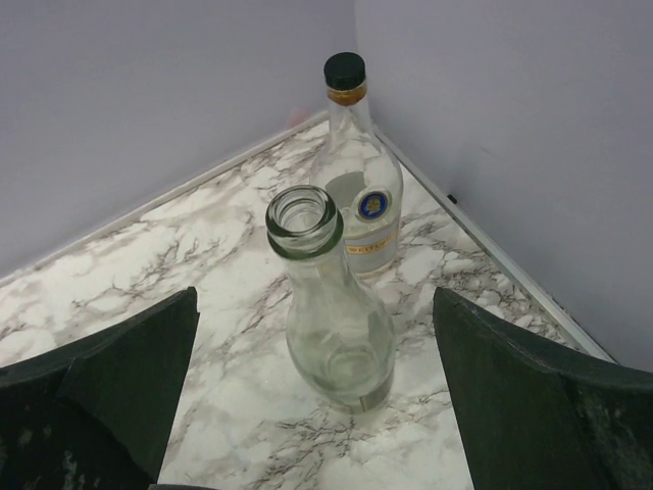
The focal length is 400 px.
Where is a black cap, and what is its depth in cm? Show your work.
Pixel: (345, 66)
Opposite edges: (323, 71), (364, 71)
Apparent size = 364 - 323 = 41 px
Real size ~ 2.8 cm
Distance from the camera = focal length * real size / apparent size = 400 * 2.8 / 41 = 27.3 cm
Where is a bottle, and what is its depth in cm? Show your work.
Pixel: (354, 167)
Opposite edges: (309, 179), (388, 152)
Apparent size = sqrt((388 - 309)**2 + (179 - 152)**2) = 83 px
Real size ~ 7.5 cm
Distance from the camera = focal length * real size / apparent size = 400 * 7.5 / 83 = 36.1 cm
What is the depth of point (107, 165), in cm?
50.6
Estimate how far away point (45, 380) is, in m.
0.073
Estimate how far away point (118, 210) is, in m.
0.560
